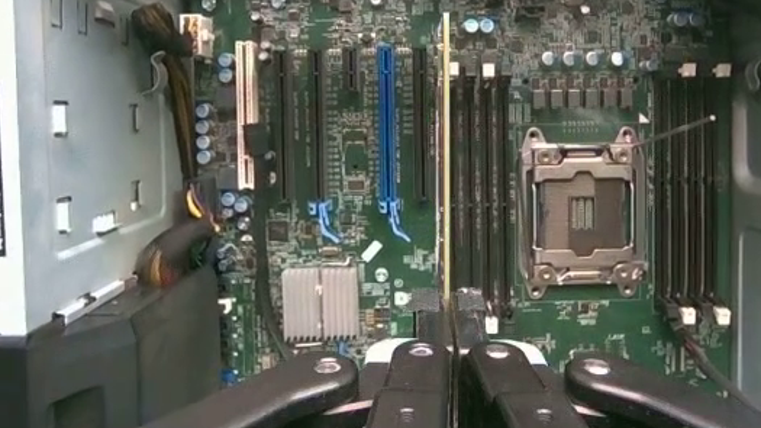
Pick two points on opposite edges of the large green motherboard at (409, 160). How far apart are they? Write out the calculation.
True span ≈ 31.7 cm
Endpoints: (202, 162), (728, 158)
Span in the image = √((728 − 202)² + (162 − 158)²) = 526 px
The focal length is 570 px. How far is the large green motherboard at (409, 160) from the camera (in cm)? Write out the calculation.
Depth = focal length × true span ÷ span in the image = 570 × 31.7 ÷ 526 = 34.4 cm
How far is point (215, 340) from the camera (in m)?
0.31
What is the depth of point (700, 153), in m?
0.34
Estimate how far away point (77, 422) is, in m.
0.22
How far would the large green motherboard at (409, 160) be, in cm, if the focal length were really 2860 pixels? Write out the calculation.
Depth = focal length × true span ÷ span in the image = 2860 × 31.7 ÷ 526 = 172.4 cm
